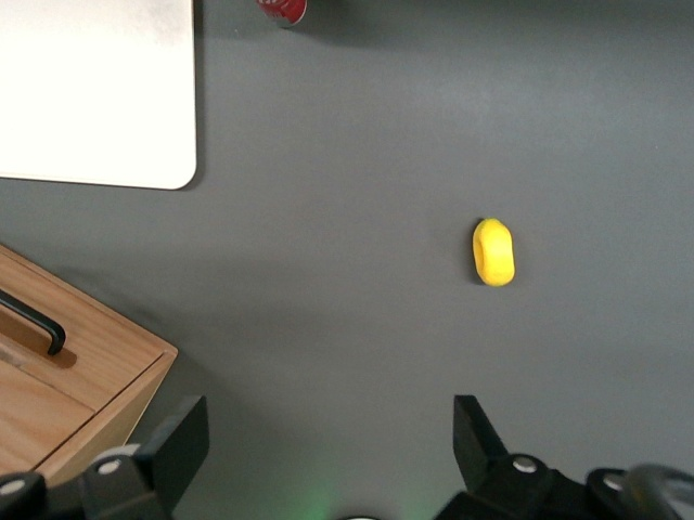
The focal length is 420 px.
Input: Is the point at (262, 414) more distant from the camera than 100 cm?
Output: Nope
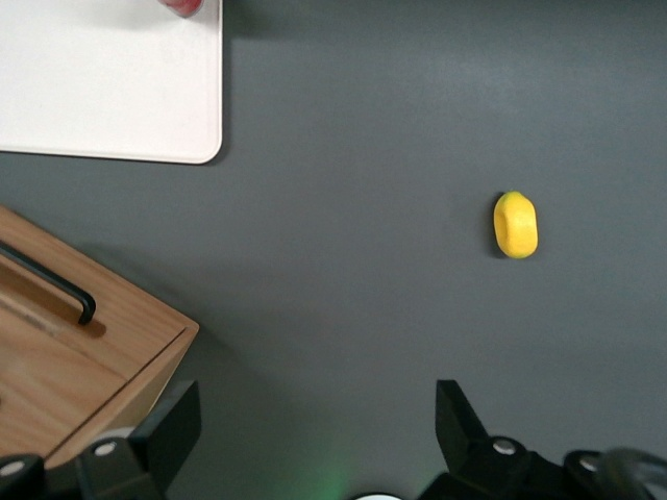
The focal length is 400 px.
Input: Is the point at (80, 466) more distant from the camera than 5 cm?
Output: Yep
